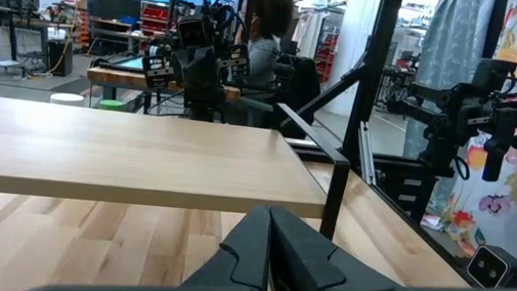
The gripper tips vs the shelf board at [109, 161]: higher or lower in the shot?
Lower

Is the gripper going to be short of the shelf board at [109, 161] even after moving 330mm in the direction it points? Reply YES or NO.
NO

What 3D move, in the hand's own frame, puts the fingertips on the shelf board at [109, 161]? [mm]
Left: 111mm, down: 27mm, forward: 135mm

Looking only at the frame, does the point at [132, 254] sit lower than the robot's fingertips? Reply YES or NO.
YES

